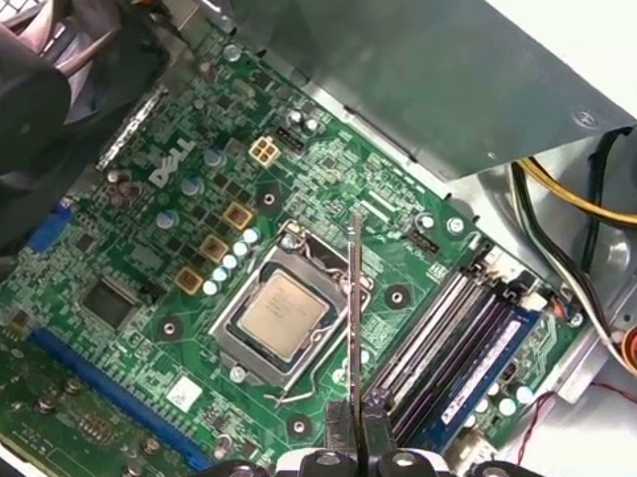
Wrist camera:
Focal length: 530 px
Input: What's the minimum gripper opening that fits around the CPU socket at <286, 313>?
[1] 2.4 centimeters [2] 4.6 centimeters [3] 8.5 centimeters
Output: 2
Input: How far is the CPU socket at <286, 313> from where the picture was taken?
[1] 23.7 centimeters [2] 16.3 centimeters
Output: 1
Input: What is the real-world size of the CPU socket at <286, 313> at its longest?
[1] 6.6 centimeters [2] 3.3 centimeters
Output: 1
Input: Say the depth of the motherboard at <159, 337>.
[1] 24.1 centimeters [2] 41.7 centimeters [3] 72.3 centimeters [4] 125.2 centimeters
Output: 1
